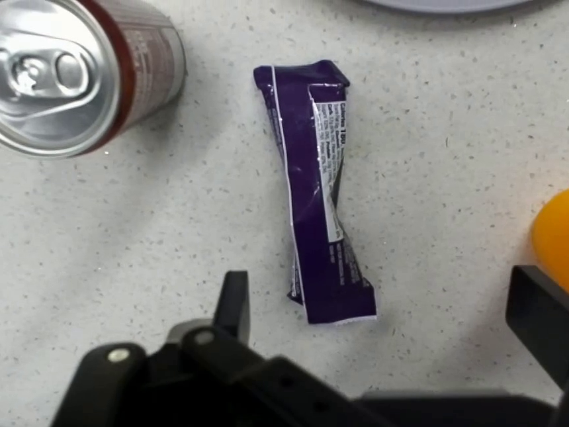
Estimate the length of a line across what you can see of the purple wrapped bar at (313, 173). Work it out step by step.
True span ≈ 14.1 cm
Edges: (299, 65), (334, 323)
Span in the image = √((334 − 299)² + (323 − 65)²) = 260 px
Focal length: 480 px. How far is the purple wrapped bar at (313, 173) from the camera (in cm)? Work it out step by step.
Depth = focal length × true span ÷ span in the image = 480 × 14.1 ÷ 260 = 26.0 cm
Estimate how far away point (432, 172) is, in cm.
26.9
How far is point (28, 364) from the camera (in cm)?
31.7
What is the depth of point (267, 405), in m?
0.085
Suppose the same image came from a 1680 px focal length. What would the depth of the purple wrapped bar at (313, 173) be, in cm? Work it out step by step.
Depth = focal length × true span ÷ span in the image = 1680 × 14.1 ÷ 260 = 91.1 cm
